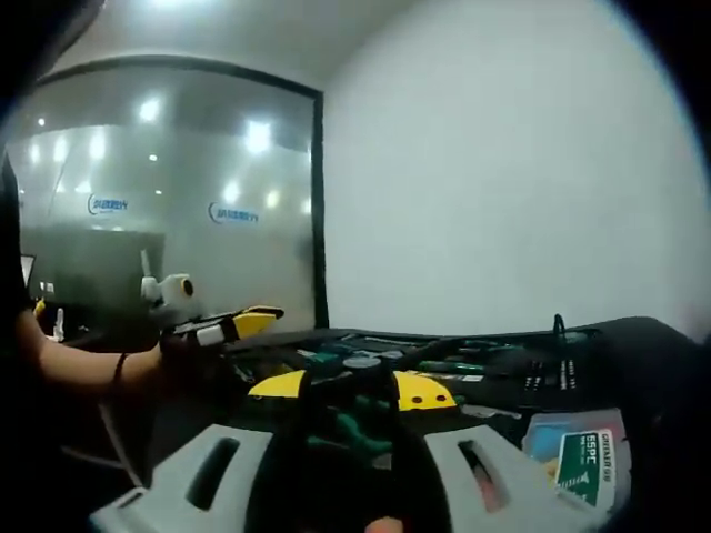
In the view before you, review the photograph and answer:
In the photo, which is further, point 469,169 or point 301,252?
point 301,252

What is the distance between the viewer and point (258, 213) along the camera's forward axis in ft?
3.373

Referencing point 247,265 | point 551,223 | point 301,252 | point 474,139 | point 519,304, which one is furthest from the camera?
point 301,252

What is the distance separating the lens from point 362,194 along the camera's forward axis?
967mm

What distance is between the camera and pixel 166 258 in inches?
29.26

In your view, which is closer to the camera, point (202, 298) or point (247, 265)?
point (202, 298)

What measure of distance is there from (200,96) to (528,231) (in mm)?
1604

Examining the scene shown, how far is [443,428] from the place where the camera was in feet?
0.198

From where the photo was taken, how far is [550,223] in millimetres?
409

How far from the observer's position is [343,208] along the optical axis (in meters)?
1.067

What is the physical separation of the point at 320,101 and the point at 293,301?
133.1 centimetres

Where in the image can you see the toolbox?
(622, 345)

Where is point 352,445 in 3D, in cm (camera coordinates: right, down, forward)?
(0.0, 11.3, 11.6)

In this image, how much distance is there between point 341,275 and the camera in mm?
1059

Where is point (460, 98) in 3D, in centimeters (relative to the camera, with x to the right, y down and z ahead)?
(36.1, -56.6, 58.1)

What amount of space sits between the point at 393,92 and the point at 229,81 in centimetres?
101.9

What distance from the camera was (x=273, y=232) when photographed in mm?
1066

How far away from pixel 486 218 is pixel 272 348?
2.018 feet
